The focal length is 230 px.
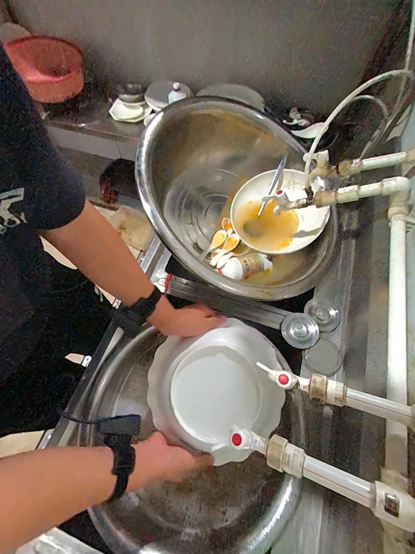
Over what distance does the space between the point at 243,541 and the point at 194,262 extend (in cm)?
50.2

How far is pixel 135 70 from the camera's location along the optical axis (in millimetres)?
1137

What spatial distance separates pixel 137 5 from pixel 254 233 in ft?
3.226

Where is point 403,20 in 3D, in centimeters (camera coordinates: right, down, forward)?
(37.5, -49.1, 45.0)

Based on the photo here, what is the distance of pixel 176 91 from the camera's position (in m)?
0.995

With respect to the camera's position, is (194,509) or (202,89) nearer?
(194,509)

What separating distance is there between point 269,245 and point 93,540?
0.774 m

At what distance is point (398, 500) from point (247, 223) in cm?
67.8

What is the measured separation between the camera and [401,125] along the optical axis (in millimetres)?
651

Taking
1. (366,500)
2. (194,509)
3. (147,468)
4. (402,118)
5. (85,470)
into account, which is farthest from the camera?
(402,118)

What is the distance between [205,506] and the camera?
0.478 meters

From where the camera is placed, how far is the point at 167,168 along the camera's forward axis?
74.3cm

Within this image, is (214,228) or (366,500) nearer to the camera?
(366,500)

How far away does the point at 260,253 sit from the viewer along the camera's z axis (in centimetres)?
71.1

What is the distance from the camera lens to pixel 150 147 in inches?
27.94

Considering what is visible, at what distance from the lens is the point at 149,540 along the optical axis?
42.4cm

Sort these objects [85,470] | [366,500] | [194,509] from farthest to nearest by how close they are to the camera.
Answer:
[194,509] → [85,470] → [366,500]

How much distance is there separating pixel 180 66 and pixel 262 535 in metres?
1.380

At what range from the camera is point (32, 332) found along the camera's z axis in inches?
16.58

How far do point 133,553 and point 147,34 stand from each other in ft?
5.237

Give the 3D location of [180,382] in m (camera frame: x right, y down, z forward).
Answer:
(-0.055, 0.213, 0.474)

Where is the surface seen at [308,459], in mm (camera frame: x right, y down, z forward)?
(140, 253, 325)
